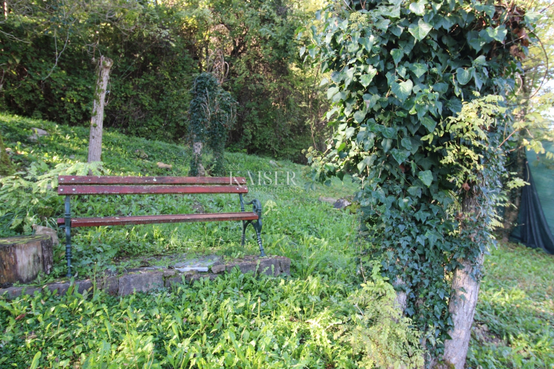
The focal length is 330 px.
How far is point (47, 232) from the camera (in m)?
3.152
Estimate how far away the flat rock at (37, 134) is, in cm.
670.9
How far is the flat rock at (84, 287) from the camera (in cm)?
266.0
